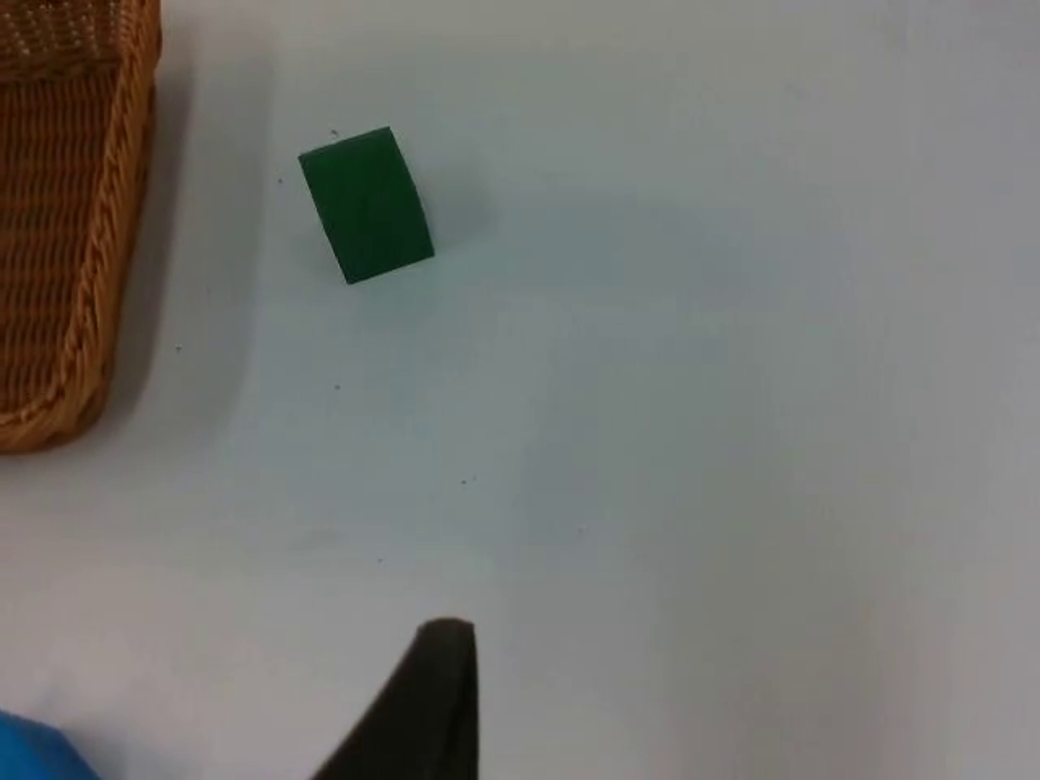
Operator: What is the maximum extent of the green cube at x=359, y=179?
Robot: ~6.7 cm.
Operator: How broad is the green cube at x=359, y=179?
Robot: ~4.7 cm.
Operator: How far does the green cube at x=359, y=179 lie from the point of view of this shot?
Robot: ~48.3 cm.
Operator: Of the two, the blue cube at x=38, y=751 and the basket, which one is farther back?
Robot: The basket.
